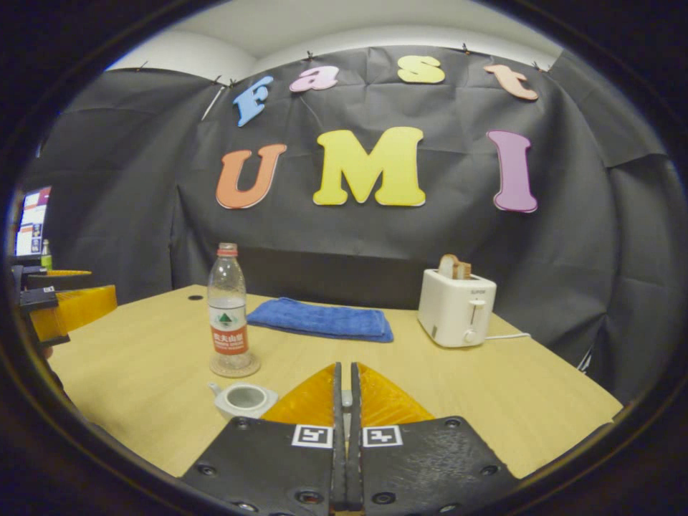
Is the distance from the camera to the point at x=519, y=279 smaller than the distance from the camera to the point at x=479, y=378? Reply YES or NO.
NO.

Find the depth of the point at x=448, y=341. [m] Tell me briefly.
Looks like 0.436 m.

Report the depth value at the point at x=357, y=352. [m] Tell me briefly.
Roughly 0.440 m from the viewpoint.

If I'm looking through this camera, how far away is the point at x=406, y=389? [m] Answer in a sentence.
The point at x=406, y=389 sits about 0.302 m away.

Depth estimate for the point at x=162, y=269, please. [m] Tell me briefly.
Somewhere near 0.797 m.

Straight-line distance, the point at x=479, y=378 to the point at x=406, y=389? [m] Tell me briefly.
roughly 0.140 m

